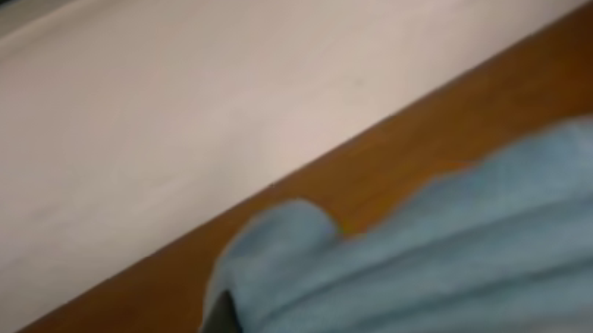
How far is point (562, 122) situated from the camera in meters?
0.691

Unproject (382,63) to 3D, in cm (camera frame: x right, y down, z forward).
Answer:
(12.1, -14.7, 68.8)

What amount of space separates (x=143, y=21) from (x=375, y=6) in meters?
0.300

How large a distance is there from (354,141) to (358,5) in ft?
0.723

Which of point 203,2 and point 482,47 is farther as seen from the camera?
point 482,47

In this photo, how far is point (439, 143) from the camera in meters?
0.714

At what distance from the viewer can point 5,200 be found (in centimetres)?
52.1

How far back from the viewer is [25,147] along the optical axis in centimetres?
49.5

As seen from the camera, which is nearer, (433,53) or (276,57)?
(276,57)

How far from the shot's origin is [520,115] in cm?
71.4

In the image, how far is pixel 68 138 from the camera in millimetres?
515

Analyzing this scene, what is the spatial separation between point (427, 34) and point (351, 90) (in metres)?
0.136

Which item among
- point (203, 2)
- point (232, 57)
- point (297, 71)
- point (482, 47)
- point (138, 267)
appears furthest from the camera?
point (482, 47)

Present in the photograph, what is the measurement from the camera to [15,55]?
0.432m

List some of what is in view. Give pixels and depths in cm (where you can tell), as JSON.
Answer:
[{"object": "clothes", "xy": [485, 264]}, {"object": "white wall", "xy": [74, 101], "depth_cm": 49.1}]

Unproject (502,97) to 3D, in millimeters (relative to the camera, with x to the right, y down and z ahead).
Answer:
(307, -104, 742)

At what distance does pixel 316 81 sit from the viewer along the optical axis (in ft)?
2.118

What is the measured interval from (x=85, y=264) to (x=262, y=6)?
1.384 feet
